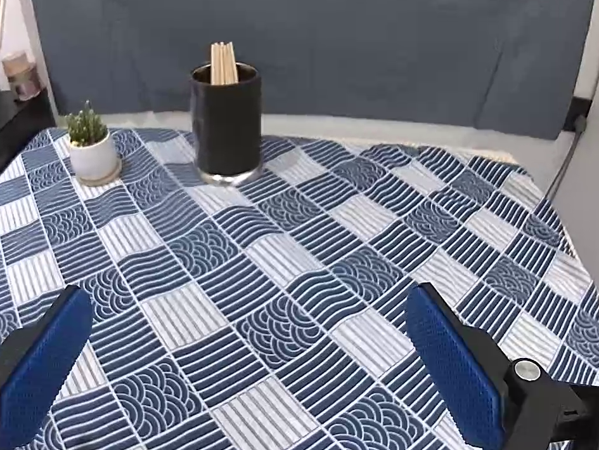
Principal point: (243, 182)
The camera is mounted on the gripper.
How many inches is the small potted cactus from the camera along each axis? The axes are x right, y down, z forward; give signed x, y, z.
Answer: (-9.2, -1.9, 22.3)
